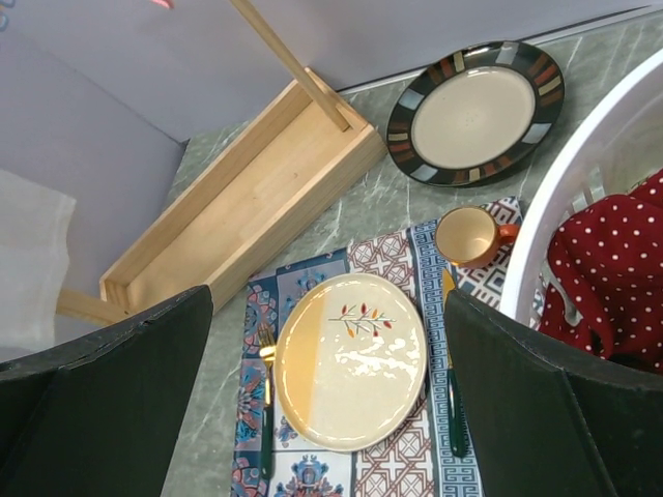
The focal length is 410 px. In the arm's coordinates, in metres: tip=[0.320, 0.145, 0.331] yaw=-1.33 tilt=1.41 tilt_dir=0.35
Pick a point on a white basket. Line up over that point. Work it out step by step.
White basket: at (613, 150)
Where the gripper would land: (511, 403)
Gap right in the picture ≈ 0.130 m
Gap up in the picture ≈ 0.159 m
Picture right, in the arm's axes = (cos(yaw), sin(yaw)) = (cos(-1.33), sin(-1.33)) = (0.238, -0.971)
Picture up, in the arm's axes = (-sin(yaw), cos(yaw)) = (0.971, 0.238)
Move = gap right × picture right + gap up × picture up = 0.130 × (0.238, -0.971) + 0.159 × (0.971, 0.238) = (0.185, -0.088) m
New position = tip + move = (0.320, 0.145) + (0.185, -0.088) = (0.505, 0.057) m
Distance to move = √(0.185² + (-0.088)²) = 0.205 m
Already lined up (within 0.02 m)? 0.205 ≥ 0.02, so no
